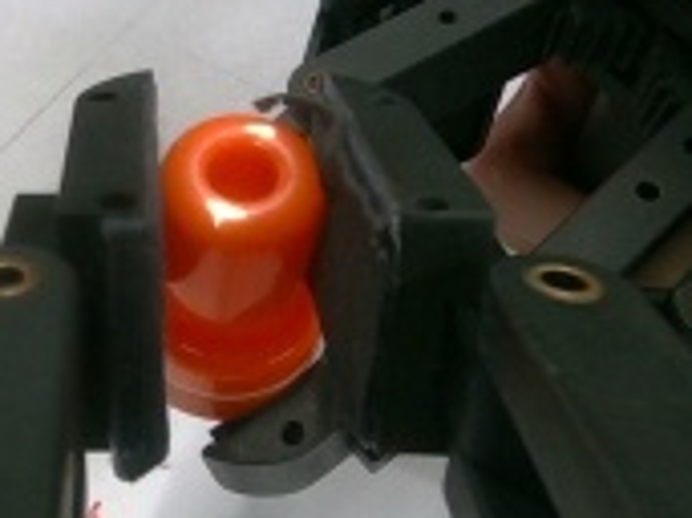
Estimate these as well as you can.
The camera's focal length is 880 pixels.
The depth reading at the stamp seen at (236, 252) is 9.4 centimetres.
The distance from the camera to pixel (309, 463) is 11.7 centimetres.
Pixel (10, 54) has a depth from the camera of 25.6 centimetres.
